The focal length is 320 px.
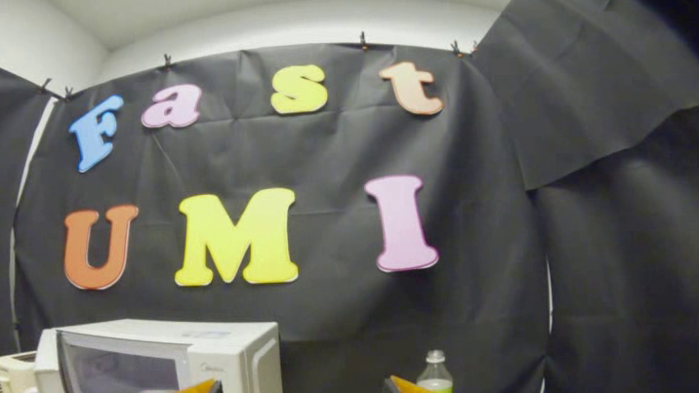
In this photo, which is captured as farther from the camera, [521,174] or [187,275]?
[521,174]

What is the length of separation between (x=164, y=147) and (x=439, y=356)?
39.96 inches

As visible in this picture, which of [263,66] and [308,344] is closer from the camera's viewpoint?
[308,344]

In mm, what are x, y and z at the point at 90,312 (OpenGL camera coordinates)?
(-794, -366, -648)

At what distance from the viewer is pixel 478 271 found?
769 mm

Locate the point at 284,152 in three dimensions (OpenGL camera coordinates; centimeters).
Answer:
(-18.8, 15.4, -91.9)

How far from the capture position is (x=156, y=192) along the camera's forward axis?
0.84m

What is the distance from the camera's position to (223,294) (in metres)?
0.74

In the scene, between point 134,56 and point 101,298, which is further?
point 134,56

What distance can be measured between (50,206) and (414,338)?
1.29 meters

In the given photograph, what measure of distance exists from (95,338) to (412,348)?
72.0 centimetres

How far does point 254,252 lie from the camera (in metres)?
0.79

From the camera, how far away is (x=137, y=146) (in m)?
0.88

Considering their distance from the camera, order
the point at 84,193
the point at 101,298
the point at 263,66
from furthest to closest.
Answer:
the point at 263,66
the point at 84,193
the point at 101,298

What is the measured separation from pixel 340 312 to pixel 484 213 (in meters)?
0.51

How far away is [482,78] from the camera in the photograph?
1069 mm

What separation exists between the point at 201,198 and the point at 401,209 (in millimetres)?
573

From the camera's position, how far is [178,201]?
83.7 centimetres

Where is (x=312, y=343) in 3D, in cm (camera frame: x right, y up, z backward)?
(-8.2, -40.8, -68.5)

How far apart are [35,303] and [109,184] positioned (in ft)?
1.82

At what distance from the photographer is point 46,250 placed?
665 mm

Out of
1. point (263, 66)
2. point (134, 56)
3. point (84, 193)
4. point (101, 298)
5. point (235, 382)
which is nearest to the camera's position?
point (235, 382)

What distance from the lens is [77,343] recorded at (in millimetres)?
352
